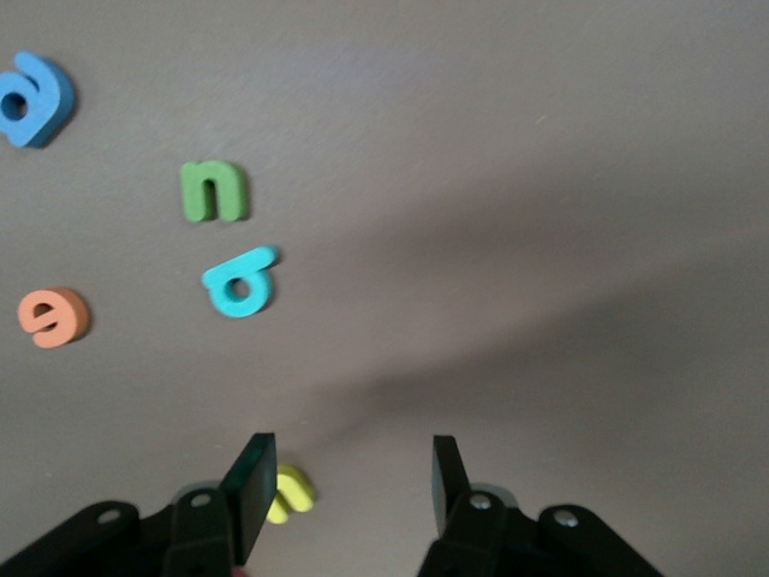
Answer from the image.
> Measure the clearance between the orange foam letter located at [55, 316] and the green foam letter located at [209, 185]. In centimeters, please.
6.3
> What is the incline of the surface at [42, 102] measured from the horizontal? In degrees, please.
2
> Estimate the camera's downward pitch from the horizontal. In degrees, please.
78
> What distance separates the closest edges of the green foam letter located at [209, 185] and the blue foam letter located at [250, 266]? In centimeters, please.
1.3
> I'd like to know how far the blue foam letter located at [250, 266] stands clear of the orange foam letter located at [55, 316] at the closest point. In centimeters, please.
5.7
